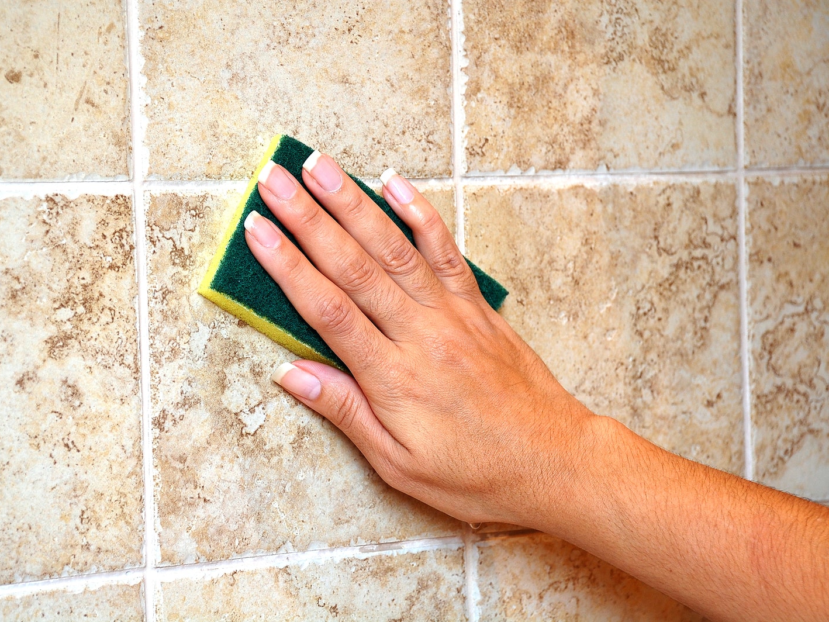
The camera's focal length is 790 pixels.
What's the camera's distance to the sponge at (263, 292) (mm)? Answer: 309
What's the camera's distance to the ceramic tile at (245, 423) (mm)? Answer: 330
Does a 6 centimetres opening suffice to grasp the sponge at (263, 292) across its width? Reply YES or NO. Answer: NO.
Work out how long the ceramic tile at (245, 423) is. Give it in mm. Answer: 160
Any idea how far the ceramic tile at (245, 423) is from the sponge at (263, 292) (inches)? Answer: 2.3
